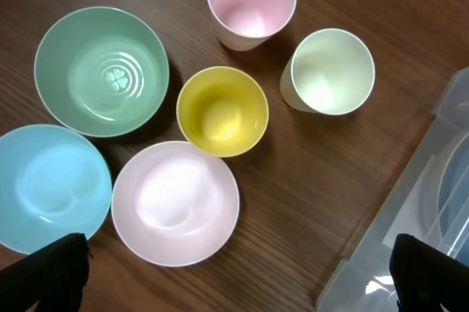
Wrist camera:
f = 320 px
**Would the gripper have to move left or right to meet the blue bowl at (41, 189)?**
left

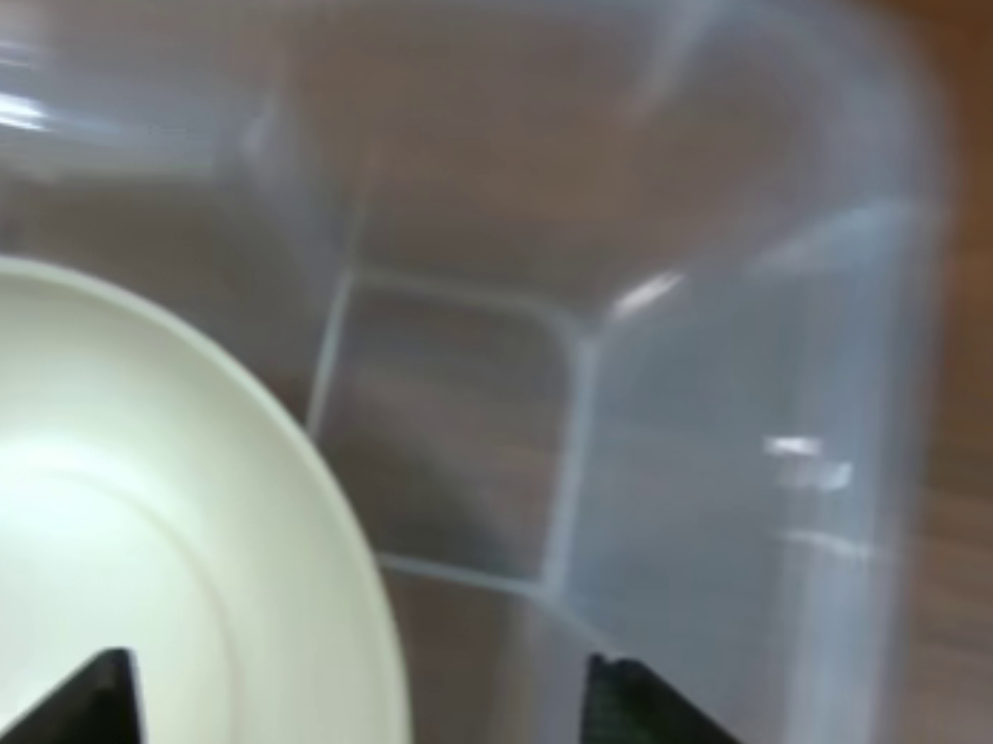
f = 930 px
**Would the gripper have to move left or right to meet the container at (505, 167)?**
right

